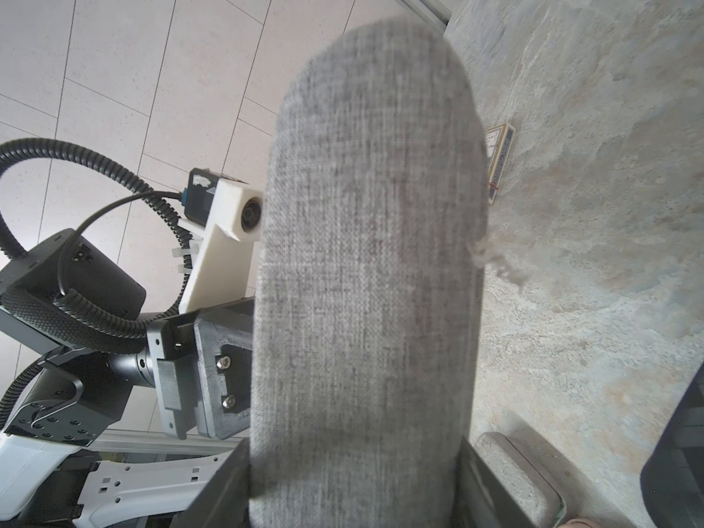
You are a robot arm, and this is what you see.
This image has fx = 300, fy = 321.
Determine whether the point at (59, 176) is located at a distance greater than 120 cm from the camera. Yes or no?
No.
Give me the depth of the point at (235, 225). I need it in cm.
18.1 cm.
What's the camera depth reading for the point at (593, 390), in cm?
23.2 cm.
